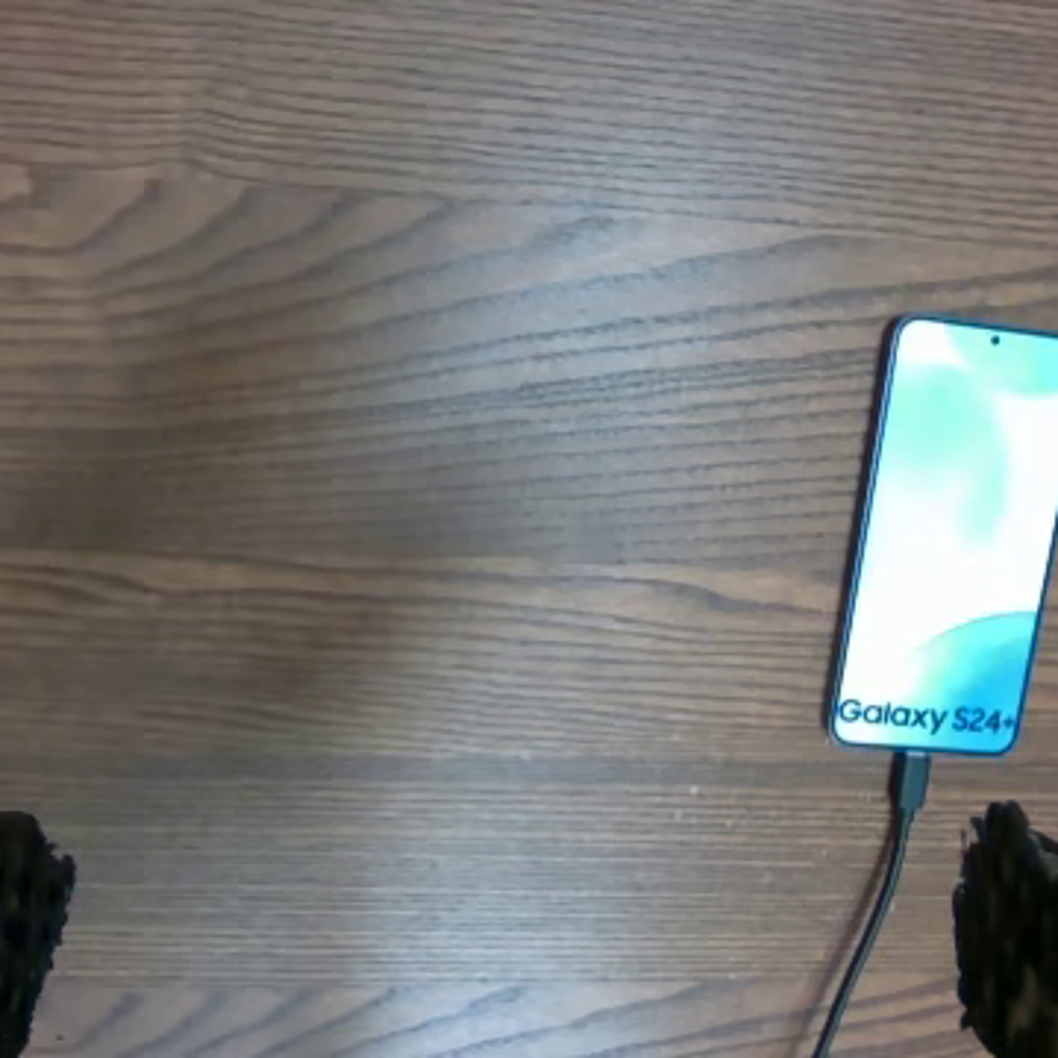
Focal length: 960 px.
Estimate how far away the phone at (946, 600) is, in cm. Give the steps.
Real span ≈ 15.4 cm
Endpoints: (922, 748), (993, 328)
Apparent span = sqrt((993 - 922)^2 + (748 - 328)^2) = 426 px
Distance from the camera = focal length * real span / apparent span = 960 * 15.4 / 426 = 34.7 cm
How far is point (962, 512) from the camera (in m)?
0.344
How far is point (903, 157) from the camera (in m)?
0.331
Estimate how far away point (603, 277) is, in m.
0.325
